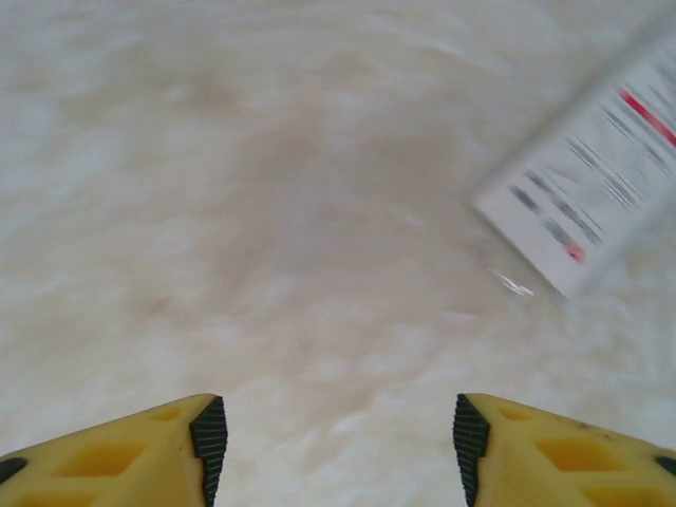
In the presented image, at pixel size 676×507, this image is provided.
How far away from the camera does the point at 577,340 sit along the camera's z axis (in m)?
0.23

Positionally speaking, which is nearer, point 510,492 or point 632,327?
point 510,492

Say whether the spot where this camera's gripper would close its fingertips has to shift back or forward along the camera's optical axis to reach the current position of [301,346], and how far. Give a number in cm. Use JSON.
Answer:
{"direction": "forward", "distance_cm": 13.0}

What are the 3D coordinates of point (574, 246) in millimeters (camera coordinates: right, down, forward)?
(139, -7, 243)

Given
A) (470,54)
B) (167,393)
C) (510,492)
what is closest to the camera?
(510,492)

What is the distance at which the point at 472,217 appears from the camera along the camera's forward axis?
24.5 centimetres

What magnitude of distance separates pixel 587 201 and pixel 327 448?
20.8 centimetres

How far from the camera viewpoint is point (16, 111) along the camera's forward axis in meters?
0.25

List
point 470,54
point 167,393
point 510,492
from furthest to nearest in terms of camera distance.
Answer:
1. point 470,54
2. point 167,393
3. point 510,492

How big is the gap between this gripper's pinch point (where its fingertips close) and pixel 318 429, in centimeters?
13.2

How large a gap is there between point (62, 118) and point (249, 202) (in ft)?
0.41

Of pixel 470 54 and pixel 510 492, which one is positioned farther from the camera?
pixel 470 54

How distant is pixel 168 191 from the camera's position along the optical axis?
24.0 centimetres

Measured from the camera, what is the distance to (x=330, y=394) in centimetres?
21.8

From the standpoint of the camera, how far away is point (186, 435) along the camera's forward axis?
7.4cm

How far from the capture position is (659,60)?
0.28 m

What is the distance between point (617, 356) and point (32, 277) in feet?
1.07

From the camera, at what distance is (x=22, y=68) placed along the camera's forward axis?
10.04 inches

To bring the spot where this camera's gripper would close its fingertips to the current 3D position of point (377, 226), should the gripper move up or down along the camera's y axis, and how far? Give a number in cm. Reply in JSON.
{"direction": "up", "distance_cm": 5.3}

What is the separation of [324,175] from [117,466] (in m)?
0.20

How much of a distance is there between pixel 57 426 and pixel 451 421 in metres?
0.20

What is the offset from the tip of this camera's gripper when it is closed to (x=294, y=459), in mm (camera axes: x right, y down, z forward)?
(-23, 67, 116)

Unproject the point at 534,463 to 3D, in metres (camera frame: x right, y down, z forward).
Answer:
(0.030, 0.031, 0.062)

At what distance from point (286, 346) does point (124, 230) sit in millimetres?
113

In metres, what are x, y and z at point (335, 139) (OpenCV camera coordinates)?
(-0.002, -0.072, 0.253)

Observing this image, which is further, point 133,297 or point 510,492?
point 133,297

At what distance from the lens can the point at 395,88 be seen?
0.26m
